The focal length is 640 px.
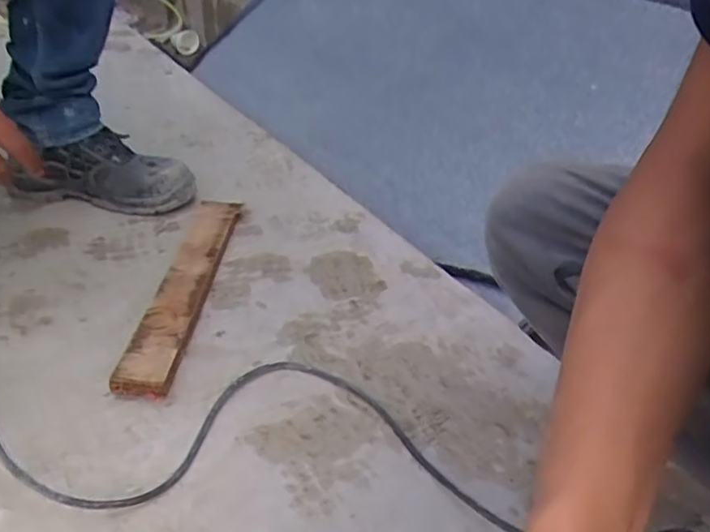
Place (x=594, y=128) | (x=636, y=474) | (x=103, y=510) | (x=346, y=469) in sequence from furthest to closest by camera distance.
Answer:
(x=594, y=128) > (x=346, y=469) > (x=103, y=510) > (x=636, y=474)

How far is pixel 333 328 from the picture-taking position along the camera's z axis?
750 mm

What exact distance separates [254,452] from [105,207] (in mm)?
534

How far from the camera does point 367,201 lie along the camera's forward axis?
113.6cm

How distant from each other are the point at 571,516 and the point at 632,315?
0.090 meters

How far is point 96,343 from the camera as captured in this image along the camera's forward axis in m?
0.720

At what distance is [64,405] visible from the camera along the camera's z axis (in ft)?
2.065

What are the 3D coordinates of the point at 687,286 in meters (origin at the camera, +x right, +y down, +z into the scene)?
(0.146, 0.009, 0.277)

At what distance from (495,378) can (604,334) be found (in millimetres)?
435

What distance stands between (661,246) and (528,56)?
0.980 meters

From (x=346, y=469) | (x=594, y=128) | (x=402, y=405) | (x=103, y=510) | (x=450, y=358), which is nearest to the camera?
(x=103, y=510)

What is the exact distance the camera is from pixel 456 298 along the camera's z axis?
80.7cm

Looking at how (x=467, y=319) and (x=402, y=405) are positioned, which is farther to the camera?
(x=467, y=319)

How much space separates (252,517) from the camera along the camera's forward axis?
0.532 meters

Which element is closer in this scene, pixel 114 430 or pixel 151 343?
pixel 114 430

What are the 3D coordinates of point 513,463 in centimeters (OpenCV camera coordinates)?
(14.9, 18.6, 59.7)

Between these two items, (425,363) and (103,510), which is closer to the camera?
(103,510)

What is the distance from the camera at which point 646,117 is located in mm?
960

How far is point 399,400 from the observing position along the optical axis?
657mm

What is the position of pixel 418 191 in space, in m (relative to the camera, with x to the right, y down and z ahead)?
(0.111, -0.130, 1.112)

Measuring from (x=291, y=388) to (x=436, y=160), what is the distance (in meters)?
0.609

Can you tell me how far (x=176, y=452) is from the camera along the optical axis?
0.591 meters
